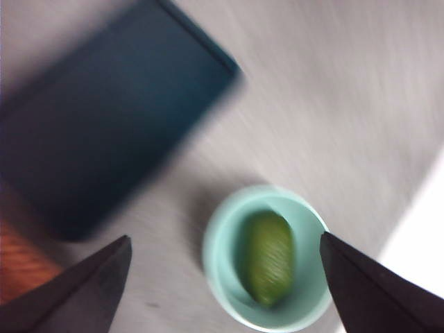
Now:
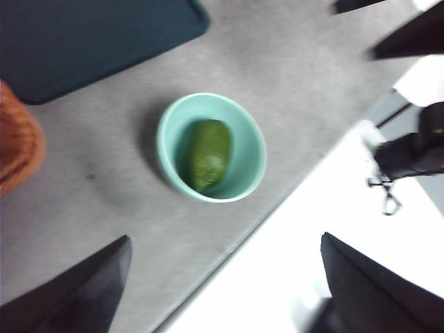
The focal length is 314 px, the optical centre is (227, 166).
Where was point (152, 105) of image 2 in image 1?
[201, 202]
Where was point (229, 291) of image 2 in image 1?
out of view
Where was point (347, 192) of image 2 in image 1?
out of view
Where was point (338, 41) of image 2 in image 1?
[417, 36]
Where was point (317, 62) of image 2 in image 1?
[392, 76]
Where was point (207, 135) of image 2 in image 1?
[263, 241]
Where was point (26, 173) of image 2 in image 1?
out of view
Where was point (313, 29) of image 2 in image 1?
[382, 32]
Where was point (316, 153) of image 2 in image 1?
[403, 201]
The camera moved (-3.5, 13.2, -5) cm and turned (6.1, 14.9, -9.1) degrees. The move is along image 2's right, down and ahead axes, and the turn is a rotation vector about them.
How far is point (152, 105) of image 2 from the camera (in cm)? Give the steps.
Same point in image 1: (201, 202)
Lens distortion: small
With the camera's turn undone = (201, 202) rotated by (-6.1, -14.9, 9.1) degrees = (105, 228)
Parallax in y = 228 - 105 = 123 px
Pixels from centre = 228 - 166 = 62 px
Depth = (focal length × move down - pixels from centre × move ahead) / parallax = (314 × 13.2 - 62 × (-5)) / 123 = (4144.8 - (-310)) / 123 = 4454.8 / 123 = 36.2 cm
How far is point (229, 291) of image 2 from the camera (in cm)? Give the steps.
Same point in image 1: out of view, so can't triangulate
Depth ≈ 34.3 cm
